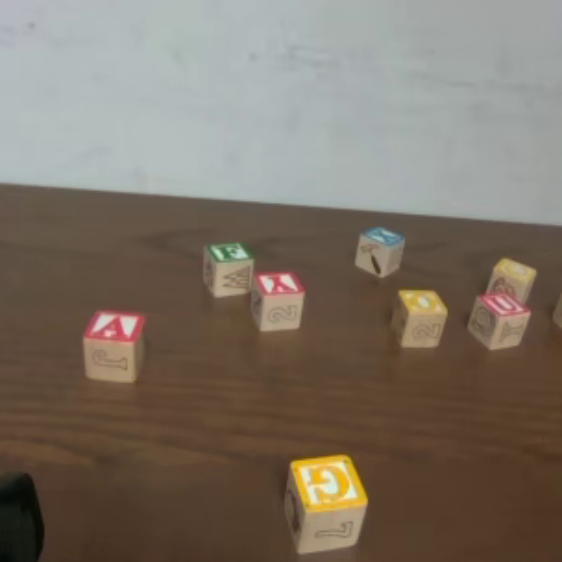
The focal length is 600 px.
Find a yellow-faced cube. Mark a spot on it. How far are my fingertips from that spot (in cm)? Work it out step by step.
Where the fingertips would meet: at (315, 507), depth ≈ 9.5 cm
Yellow-faced cube: at (326, 503), depth ≈ 26.8 cm
Forward = object depth - fingertip depth = 26.8 - 9.5 = 17.3 cm
Right of the fingertips ≈ 0.3 cm
Down from the fingertips ≈ 6.0 cm
Total distance = sqrt(forward^2 + right^2 + down^2) = sqrt(17.3^2 + 0.3^2 + 6.0^2) = 18.3 cm
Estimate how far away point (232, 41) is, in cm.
54.4
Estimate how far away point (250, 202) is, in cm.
61.8
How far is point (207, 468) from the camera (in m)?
0.31
